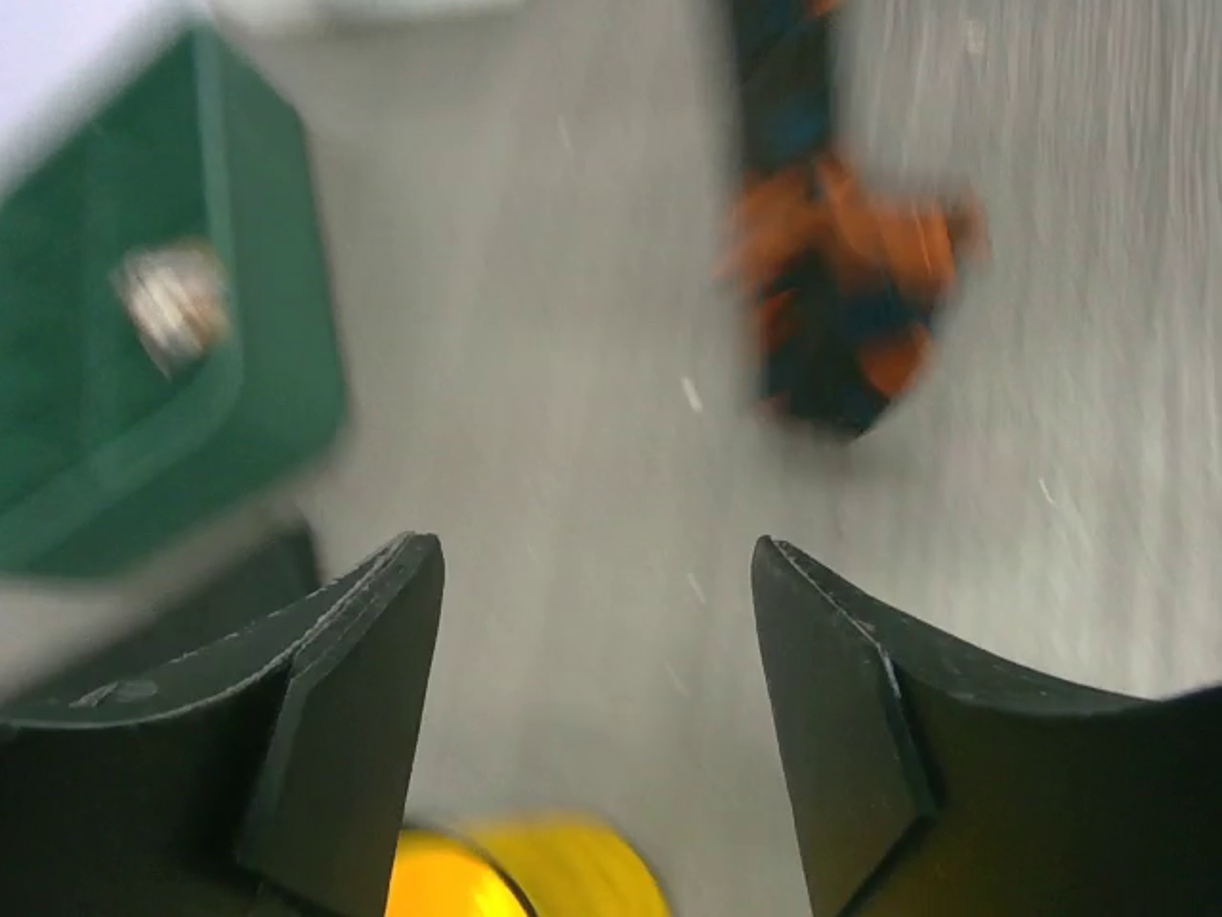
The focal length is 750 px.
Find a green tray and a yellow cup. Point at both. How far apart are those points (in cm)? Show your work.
Green tray: pixel (155, 157), depth ~ 46.1 cm
Yellow cup: pixel (545, 868), depth ~ 21.5 cm
Difference in the image plane ~ 40.5 cm
Depth difference = 46.1 - 21.5 = 24.6 cm
Total distance = sqrt(difference in the image plane**2 + depth difference**2) = sqrt(40.5**2 + 24.6**2) = 47.4 cm
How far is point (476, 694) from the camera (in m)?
0.31
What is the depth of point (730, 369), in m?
0.30
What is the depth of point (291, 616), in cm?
10.0
